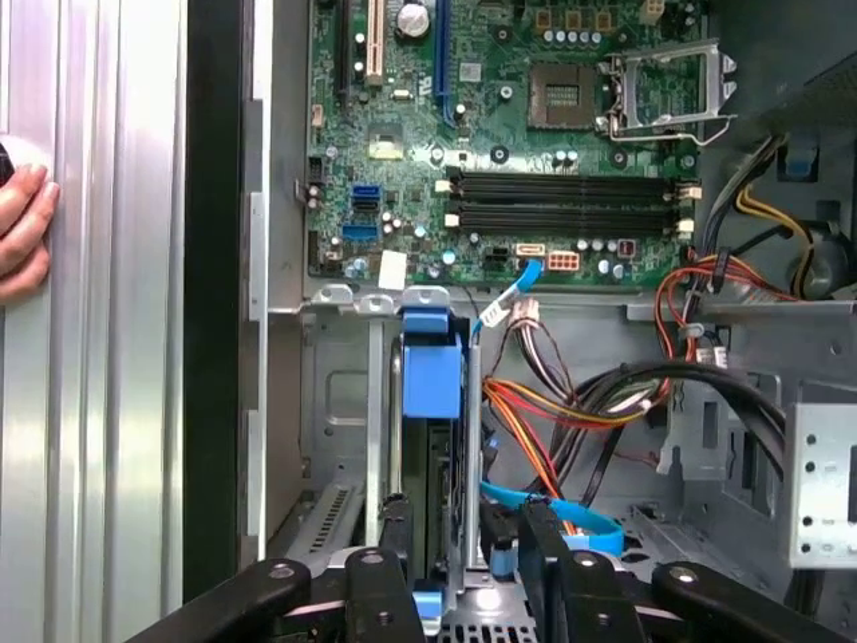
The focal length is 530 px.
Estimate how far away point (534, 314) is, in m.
0.33
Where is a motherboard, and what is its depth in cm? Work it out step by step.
Position in the image: (465, 157)
Opposite edges: (310, 140), (697, 145)
Size in the image = √((697 - 310)² + (145 - 140)²) = 387 px
Actual size ≈ 24.2 cm
Distance = focal length · actual size / size in the image = 530 · 24.2 / 387 = 33.1 cm
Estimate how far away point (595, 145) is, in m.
0.33
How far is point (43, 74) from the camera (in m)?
0.35
